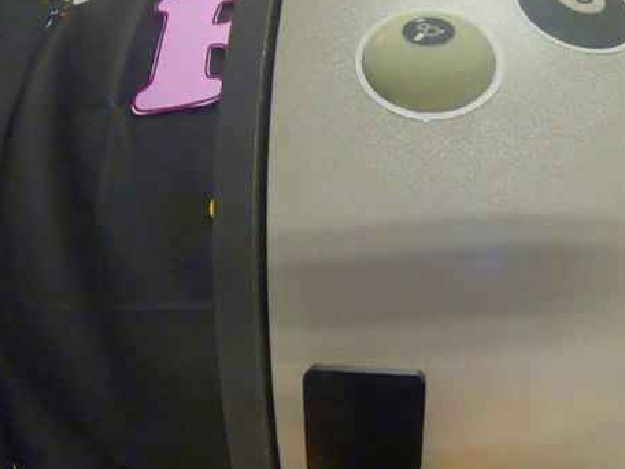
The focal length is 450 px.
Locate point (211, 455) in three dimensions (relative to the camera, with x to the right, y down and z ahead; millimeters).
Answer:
(-212, 470, 727)

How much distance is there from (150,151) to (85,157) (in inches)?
6.22

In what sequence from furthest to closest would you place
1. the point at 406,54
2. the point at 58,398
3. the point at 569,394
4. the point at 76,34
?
the point at 76,34 > the point at 58,398 > the point at 406,54 > the point at 569,394

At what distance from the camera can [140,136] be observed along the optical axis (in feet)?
2.72

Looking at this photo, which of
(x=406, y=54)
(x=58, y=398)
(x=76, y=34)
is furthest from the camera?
(x=76, y=34)

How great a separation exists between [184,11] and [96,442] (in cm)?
107.4

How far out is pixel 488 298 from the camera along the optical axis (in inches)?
4.86

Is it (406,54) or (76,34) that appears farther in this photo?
(76,34)

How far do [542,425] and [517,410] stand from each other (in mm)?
11

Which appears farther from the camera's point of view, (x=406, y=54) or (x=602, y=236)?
(x=406, y=54)

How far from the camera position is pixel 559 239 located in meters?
0.12

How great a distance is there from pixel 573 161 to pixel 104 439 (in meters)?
0.93

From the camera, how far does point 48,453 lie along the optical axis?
28.40 inches

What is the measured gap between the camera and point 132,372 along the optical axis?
740mm

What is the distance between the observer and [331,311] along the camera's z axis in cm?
13.6

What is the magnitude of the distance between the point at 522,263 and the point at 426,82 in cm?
7.4

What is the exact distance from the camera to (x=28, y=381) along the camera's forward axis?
741 millimetres

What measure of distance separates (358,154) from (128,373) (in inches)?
30.45

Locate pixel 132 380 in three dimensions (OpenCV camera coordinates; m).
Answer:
(-0.354, 0.294, 0.739)

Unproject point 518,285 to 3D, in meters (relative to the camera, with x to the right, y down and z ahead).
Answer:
(0.063, 0.016, 0.121)

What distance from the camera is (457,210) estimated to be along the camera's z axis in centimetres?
12.9

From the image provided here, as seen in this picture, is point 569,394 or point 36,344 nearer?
point 569,394

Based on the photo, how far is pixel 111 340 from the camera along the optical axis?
0.75 metres
